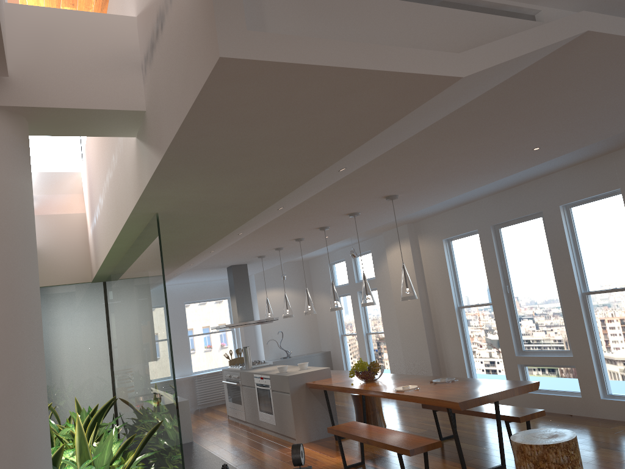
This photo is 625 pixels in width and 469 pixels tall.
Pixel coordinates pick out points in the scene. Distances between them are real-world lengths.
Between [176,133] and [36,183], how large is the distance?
519cm

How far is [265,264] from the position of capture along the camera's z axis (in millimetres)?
9566

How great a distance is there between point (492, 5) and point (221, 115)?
1245 mm

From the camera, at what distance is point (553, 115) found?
11.0ft

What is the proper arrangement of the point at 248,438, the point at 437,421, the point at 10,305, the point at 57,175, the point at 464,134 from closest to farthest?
the point at 10,305 < the point at 464,134 < the point at 437,421 < the point at 57,175 < the point at 248,438

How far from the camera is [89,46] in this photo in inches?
97.4

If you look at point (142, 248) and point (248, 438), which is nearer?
point (142, 248)

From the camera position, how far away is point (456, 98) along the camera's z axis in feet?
8.04

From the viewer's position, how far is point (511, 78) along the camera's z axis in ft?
8.70

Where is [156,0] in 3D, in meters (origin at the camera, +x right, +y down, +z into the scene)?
(-0.63, -0.94, 2.17)

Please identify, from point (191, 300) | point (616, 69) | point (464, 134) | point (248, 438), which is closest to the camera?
point (616, 69)

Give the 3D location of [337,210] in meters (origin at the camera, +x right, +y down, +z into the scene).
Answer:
(0.26, -0.24, 5.50)

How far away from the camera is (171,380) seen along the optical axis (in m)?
3.17

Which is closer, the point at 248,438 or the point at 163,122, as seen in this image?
the point at 163,122

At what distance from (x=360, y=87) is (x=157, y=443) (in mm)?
2988

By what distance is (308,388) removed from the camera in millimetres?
6792

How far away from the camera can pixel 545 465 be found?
12.5 ft

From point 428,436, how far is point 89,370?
3.92m

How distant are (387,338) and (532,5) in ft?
24.9

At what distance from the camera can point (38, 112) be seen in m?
2.38

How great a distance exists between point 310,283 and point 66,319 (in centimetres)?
634

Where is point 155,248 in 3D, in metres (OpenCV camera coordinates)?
(-0.97, 0.09, 3.35)

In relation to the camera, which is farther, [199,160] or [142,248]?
[142,248]
